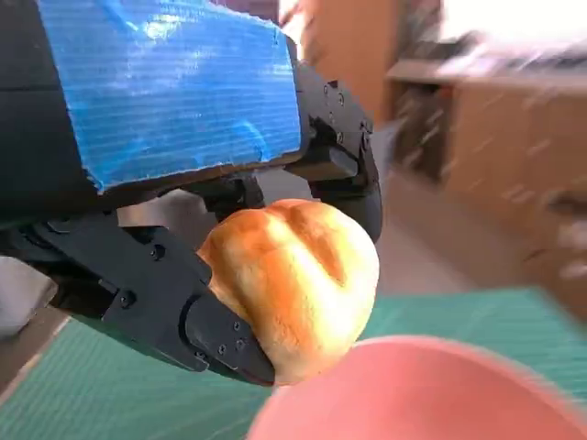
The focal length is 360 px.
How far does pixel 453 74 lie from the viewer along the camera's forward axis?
2.47m

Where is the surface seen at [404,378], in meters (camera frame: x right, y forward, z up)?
(0.084, 0.270, -0.118)

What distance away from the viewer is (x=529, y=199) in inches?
79.85

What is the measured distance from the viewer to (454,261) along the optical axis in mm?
1871

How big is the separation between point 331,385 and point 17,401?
299 mm

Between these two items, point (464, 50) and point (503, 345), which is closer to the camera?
point (503, 345)

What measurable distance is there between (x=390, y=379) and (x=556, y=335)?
0.802ft

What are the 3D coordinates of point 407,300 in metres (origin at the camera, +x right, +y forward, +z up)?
(0.146, 0.453, -0.098)

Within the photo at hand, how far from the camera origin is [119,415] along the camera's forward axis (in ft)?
1.03

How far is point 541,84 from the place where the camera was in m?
1.94

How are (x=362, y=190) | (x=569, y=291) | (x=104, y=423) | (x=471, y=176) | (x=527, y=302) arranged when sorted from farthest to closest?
(x=471, y=176) > (x=569, y=291) > (x=527, y=302) > (x=104, y=423) > (x=362, y=190)

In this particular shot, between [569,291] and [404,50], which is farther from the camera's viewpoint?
[404,50]

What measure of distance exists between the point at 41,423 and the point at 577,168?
7.331ft

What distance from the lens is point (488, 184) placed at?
232.4cm

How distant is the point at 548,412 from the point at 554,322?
8.86 inches

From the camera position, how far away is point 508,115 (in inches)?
84.22

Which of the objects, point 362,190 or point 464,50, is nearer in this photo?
point 362,190

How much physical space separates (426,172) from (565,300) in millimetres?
1418

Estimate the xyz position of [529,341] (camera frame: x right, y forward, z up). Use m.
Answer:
(0.255, 0.382, -0.128)

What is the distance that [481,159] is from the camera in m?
2.37

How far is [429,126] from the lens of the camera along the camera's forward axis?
8.997ft

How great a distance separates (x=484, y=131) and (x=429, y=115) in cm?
50.2

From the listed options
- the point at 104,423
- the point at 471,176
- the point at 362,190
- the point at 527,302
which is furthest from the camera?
the point at 471,176
